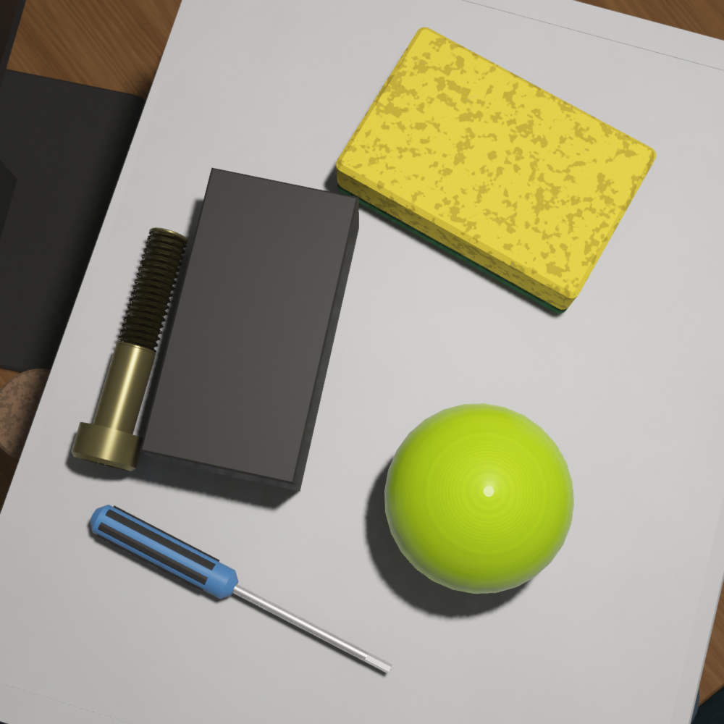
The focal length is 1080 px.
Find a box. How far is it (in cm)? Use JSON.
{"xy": [253, 329], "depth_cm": 39.1}
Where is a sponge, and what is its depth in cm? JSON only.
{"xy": [493, 169], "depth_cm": 41.2}
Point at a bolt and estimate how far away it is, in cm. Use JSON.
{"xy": [132, 358], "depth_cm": 40.8}
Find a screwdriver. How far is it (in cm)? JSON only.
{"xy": [200, 570], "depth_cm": 40.1}
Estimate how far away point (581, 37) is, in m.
0.452
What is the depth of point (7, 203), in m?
0.785
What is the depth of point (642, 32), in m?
0.452
